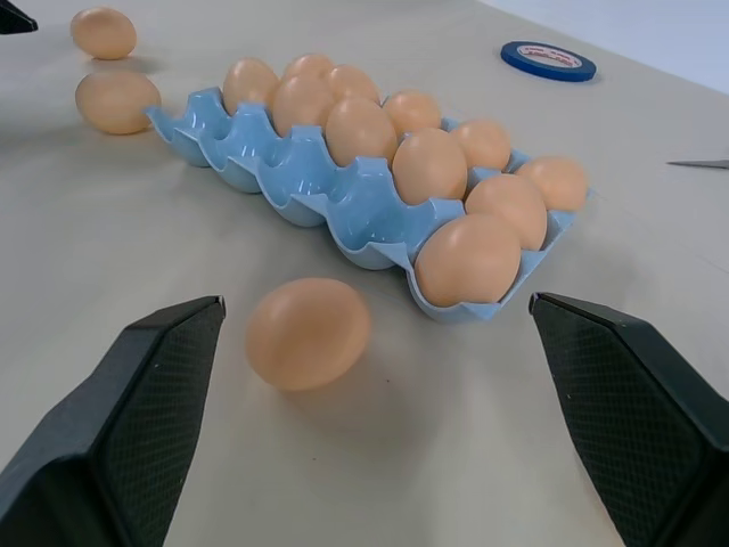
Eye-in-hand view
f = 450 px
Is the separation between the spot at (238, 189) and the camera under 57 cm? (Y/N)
Y
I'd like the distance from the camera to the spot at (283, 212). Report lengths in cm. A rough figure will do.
Looks like 24 cm.
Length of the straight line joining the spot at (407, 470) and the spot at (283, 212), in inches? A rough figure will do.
Approximately 6 in.
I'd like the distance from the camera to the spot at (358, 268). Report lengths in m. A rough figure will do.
Its depth is about 0.24 m.
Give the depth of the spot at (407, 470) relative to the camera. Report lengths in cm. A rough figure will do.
Somewhere near 16 cm.
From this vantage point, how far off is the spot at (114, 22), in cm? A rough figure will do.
Roughly 38 cm.
